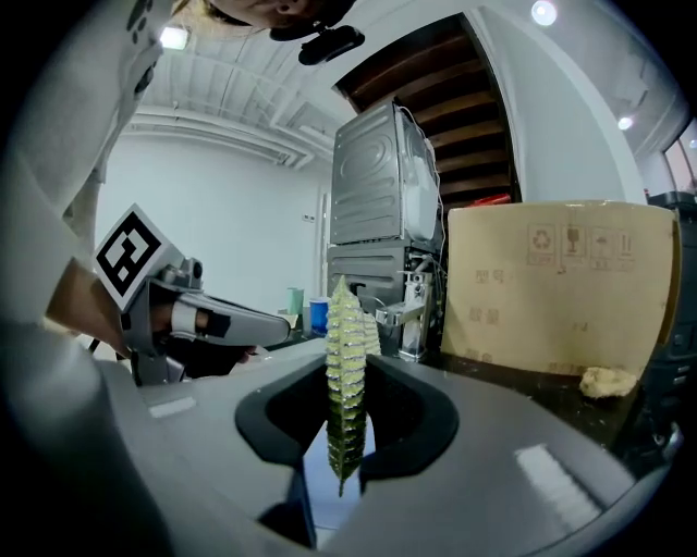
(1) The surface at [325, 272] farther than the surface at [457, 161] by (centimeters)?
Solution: 143 centimetres.
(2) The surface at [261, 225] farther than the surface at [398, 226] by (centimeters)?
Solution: 131 centimetres.
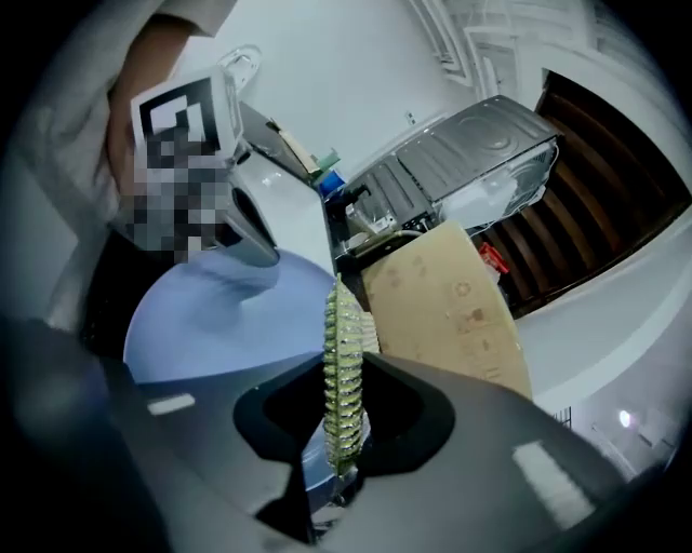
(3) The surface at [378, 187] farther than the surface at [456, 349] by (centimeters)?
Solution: 57 centimetres.
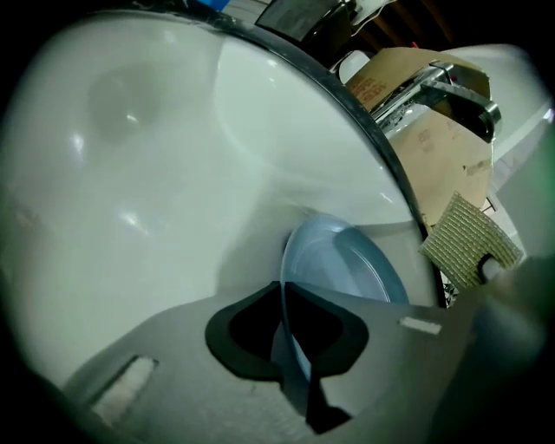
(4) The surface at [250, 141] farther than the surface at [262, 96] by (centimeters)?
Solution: 3 centimetres.
